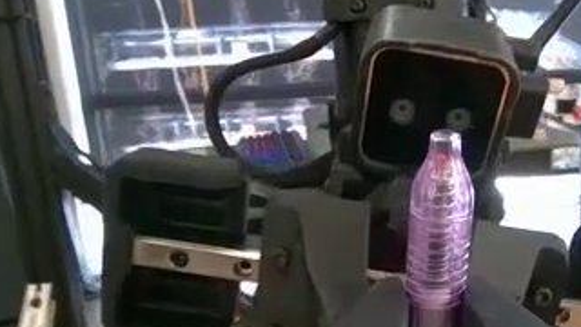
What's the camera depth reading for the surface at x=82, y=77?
about 3.649 m
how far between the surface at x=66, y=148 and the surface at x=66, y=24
about 3.263 m
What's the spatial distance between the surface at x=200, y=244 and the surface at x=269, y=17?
about 3.315 m
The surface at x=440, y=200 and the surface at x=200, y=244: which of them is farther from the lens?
the surface at x=200, y=244
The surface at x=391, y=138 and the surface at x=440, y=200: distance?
about 0.081 m
